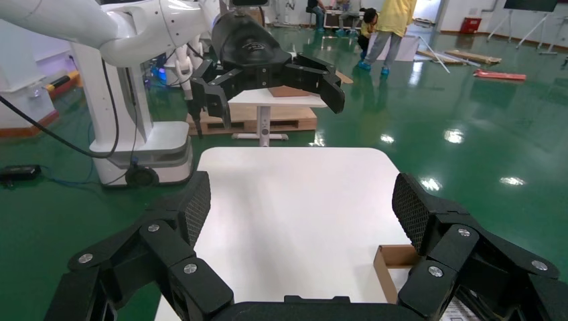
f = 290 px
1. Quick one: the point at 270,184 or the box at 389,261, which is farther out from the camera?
the point at 270,184
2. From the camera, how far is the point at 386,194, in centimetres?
73.5 cm
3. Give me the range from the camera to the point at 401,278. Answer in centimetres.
53.3 cm
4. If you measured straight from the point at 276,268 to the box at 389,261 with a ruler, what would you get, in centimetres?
21.5 cm
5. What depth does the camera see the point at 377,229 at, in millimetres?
637 mm
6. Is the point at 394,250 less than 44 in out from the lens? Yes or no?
yes
